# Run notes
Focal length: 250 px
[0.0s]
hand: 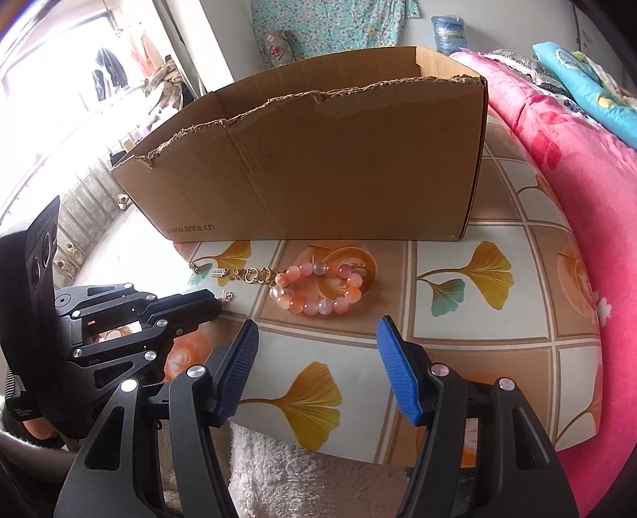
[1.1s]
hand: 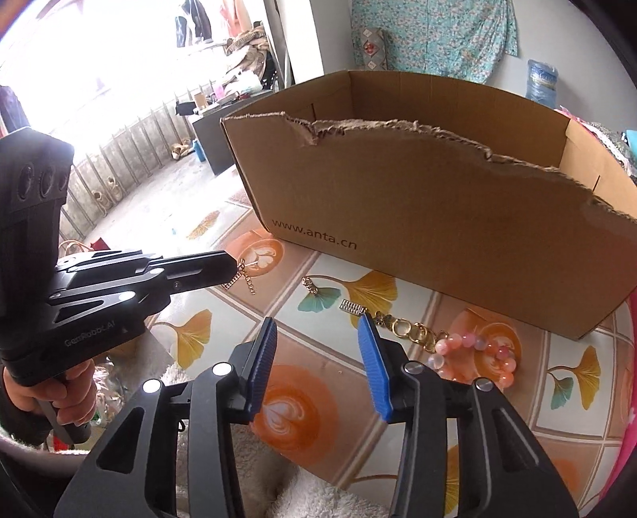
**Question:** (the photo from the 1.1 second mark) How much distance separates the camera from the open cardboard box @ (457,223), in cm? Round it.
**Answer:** approx. 11 cm

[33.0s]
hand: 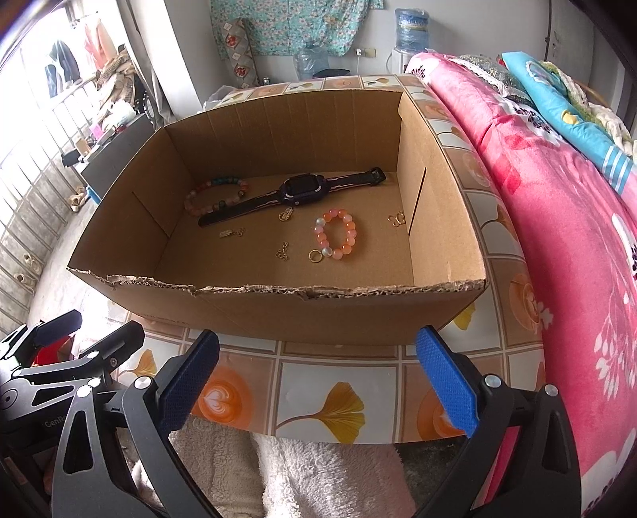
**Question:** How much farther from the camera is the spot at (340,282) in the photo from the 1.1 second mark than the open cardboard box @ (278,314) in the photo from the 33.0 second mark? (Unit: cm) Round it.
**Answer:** 5 cm

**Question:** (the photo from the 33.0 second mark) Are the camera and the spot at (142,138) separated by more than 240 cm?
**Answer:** no

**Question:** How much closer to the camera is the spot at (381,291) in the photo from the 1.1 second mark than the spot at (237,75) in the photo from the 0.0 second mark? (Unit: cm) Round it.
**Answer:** 117 cm

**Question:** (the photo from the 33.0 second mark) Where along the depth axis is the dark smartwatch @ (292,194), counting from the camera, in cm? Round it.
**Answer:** approx. 26 cm

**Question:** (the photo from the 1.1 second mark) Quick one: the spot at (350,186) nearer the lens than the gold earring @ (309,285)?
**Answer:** yes

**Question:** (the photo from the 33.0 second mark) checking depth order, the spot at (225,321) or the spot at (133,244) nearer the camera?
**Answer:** the spot at (225,321)

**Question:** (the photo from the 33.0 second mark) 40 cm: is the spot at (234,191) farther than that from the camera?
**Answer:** no

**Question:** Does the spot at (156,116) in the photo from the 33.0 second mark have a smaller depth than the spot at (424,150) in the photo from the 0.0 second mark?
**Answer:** no

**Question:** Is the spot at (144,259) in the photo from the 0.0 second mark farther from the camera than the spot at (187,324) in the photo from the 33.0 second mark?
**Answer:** yes

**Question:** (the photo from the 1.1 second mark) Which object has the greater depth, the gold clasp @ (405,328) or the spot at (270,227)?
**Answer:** the spot at (270,227)

